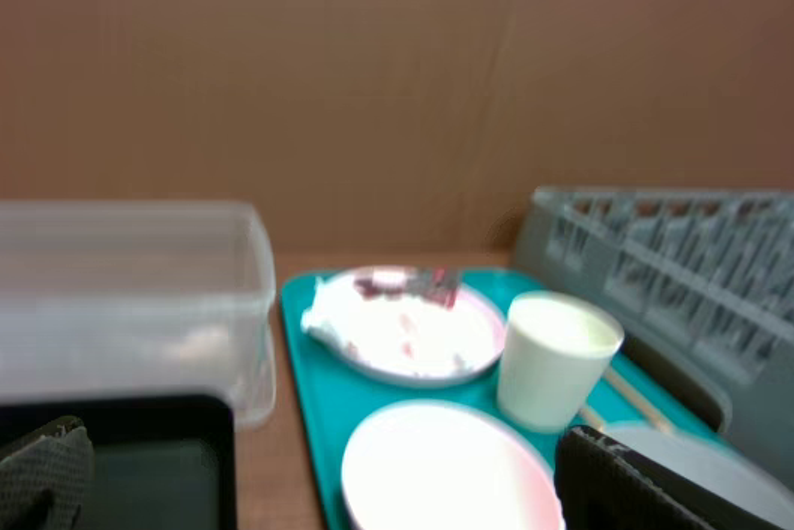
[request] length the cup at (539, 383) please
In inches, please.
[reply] It measures roughly 4.3 inches.
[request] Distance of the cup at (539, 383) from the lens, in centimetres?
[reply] The cup at (539, 383) sits about 34.9 centimetres away.
